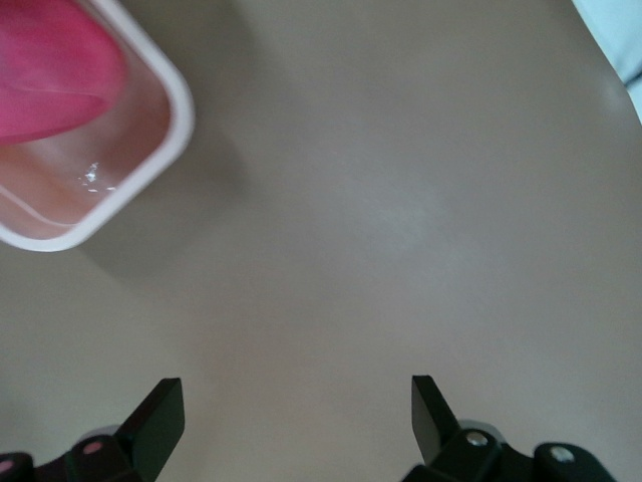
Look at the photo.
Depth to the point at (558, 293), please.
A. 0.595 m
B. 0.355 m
A

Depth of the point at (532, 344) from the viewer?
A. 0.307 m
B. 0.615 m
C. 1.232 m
B

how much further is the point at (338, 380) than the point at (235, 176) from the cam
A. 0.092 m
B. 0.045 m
A

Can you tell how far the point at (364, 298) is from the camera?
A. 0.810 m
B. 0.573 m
B

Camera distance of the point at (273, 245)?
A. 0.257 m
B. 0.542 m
B

